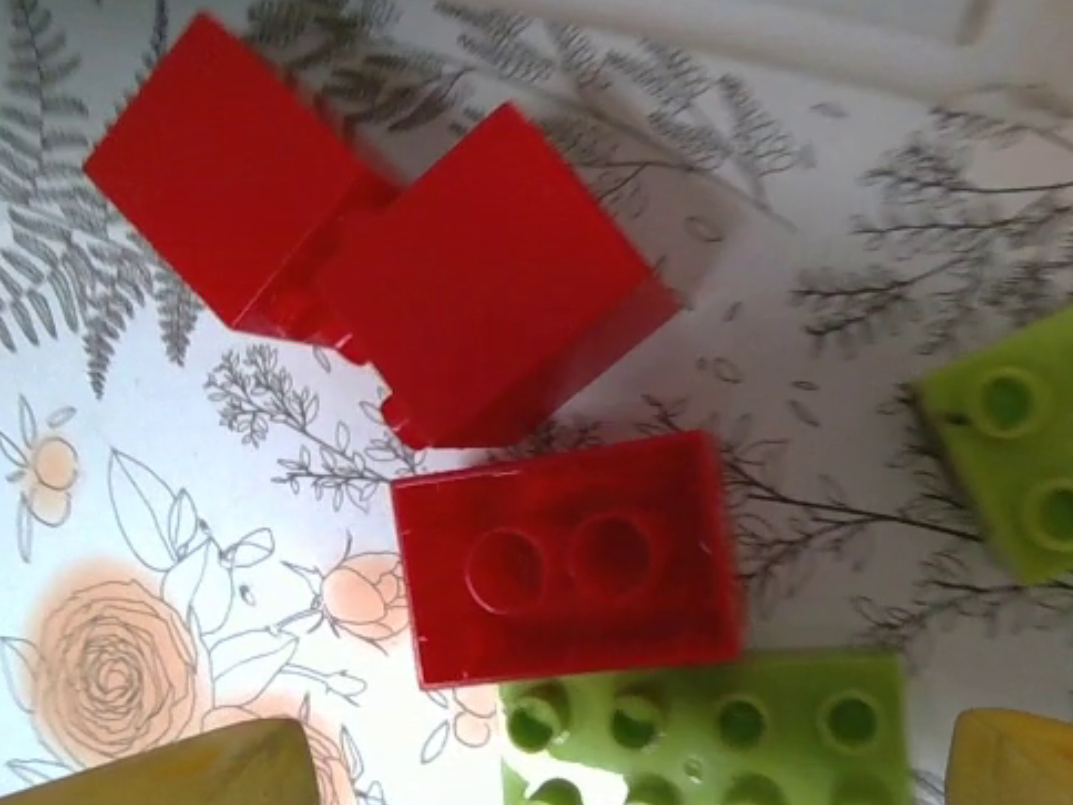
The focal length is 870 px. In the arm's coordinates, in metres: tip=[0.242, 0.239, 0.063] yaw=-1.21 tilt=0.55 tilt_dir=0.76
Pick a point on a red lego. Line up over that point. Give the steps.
Red lego: at (581, 559)
Spot straight below the gripper: (686, 677)
Gap right in the image ≈ -0.013 m
Gap up in the image ≈ 0.019 m
Image right, in the arm's axes = (cos(yaw), sin(yaw)) = (cos(-1.21), sin(-1.21)) = (0.353, -0.936)
Image up, in the arm's axes = (-sin(yaw), cos(yaw)) = (0.936, 0.353)
Move = gap right × image right + gap up × image up = -0.013 × (0.353, -0.936) + 0.019 × (0.936, 0.353) = (0.013, 0.019) m
Target = tip + move = (0.242, 0.239) + (0.013, 0.019) = (0.255, 0.258) m
Distance to move = √(0.013² + 0.019²) = 0.023 m
Lined up already (within 0.02 m)? 0.023 ≥ 0.02, so no
